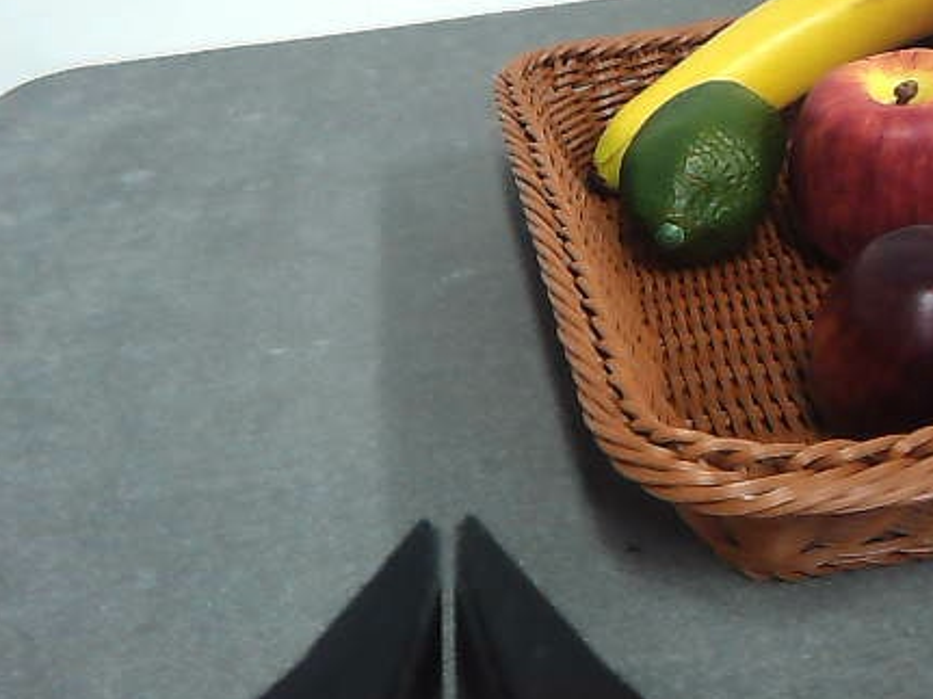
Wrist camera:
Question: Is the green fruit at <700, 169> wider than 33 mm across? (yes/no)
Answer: yes

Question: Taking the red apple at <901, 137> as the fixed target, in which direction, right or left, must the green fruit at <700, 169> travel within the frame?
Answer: right

